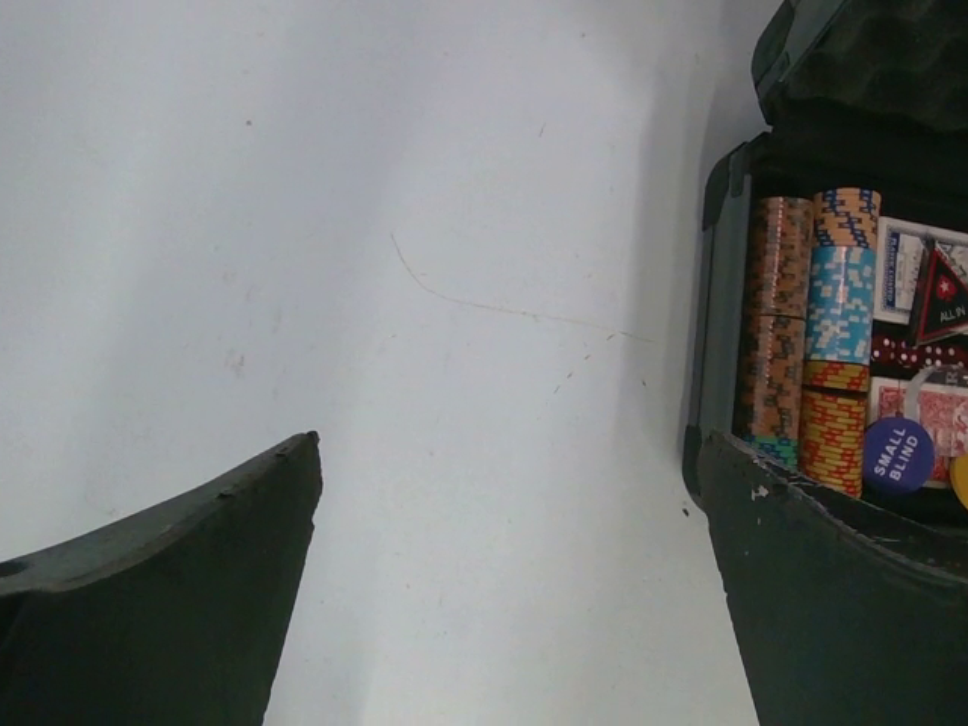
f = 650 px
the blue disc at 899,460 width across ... 44 millimetres
